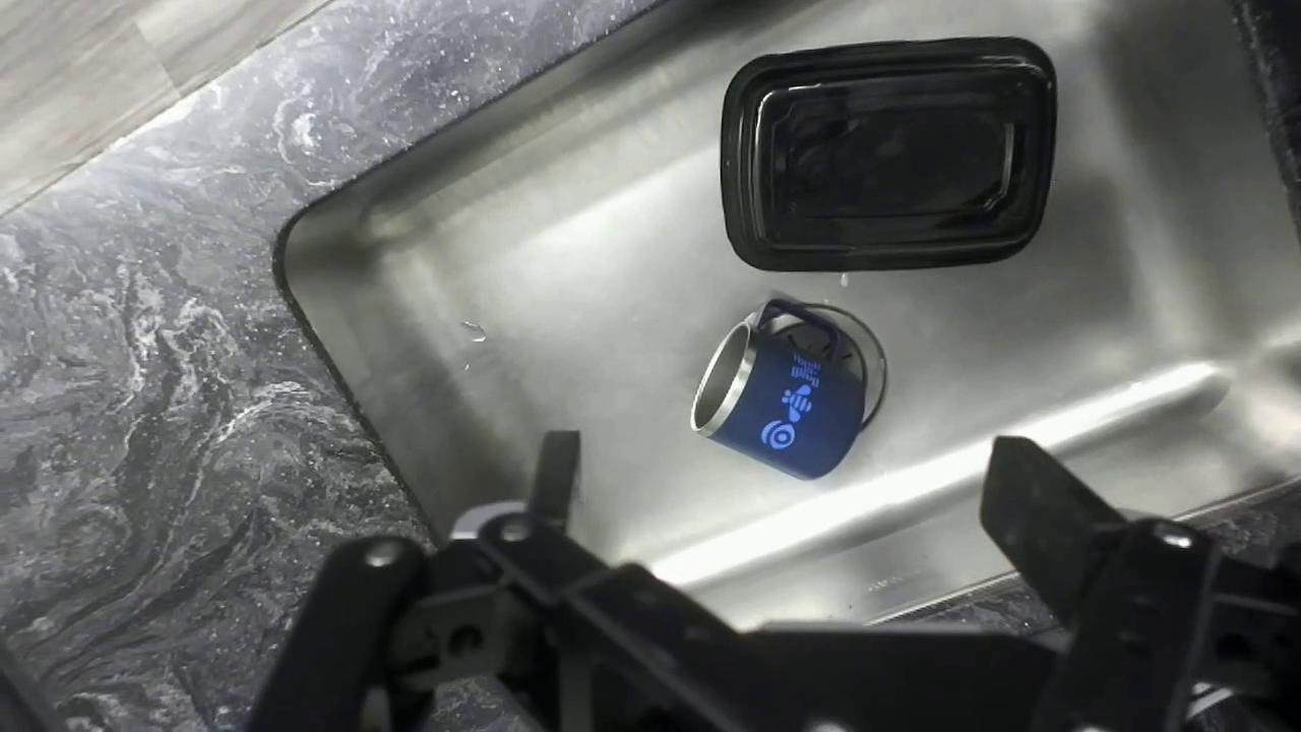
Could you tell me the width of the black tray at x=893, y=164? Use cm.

Edge to edge, the black tray at x=893, y=164 spans 14.8 centimeters.

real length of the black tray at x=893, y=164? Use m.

Measured along its longest side, the black tray at x=893, y=164 is about 0.214 meters.

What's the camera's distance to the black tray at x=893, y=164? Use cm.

The camera is separated from the black tray at x=893, y=164 by 48.7 centimeters.

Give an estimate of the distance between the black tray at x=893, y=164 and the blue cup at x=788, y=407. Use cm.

A straight line from the black tray at x=893, y=164 to the blue cup at x=788, y=407 would be 17.4 centimeters long.

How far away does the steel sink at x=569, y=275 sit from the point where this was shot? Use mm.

The steel sink at x=569, y=275 is at a depth of 573 millimeters.

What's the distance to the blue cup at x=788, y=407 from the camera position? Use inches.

The estimated depth of the blue cup at x=788, y=407 from the camera is 20.1 inches.

